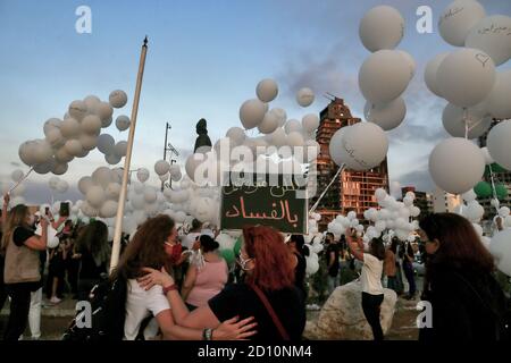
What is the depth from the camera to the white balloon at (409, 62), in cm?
444.9
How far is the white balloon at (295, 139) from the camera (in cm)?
654.3
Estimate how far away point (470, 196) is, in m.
5.523
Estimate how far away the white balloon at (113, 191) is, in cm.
596.1
